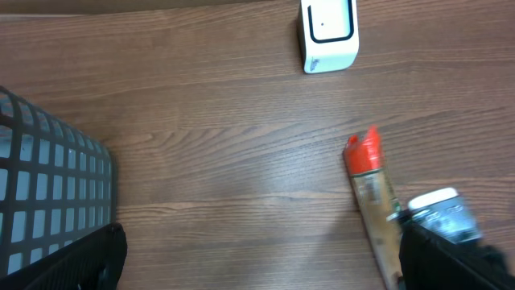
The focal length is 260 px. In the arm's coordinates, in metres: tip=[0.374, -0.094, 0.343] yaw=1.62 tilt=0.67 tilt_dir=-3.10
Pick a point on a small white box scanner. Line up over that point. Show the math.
Small white box scanner: pixel (327, 16)
Where the gripper would land: (256, 211)
Gap right in the image ≈ 0.113 m
Gap up in the image ≈ 0.313 m
Image right, in the arm's axes = (cos(yaw), sin(yaw)) = (cos(1.62), sin(1.62)) = (-0.049, 0.999)
Image up, in the arm's axes = (-sin(yaw), cos(yaw)) = (-0.999, -0.049)
Move = gap right × image right + gap up × image up = 0.113 × (-0.049, 0.999) + 0.313 × (-0.999, -0.049) = (-0.318, 0.098) m
Goal = tip + move = (0.374, -0.094) + (-0.318, 0.098) = (0.056, 0.004) m
Length of the move = √((-0.318)² + 0.098²) = 0.333 m
Already lined up (within 0.02 m)? 0.333 ≥ 0.02, so no
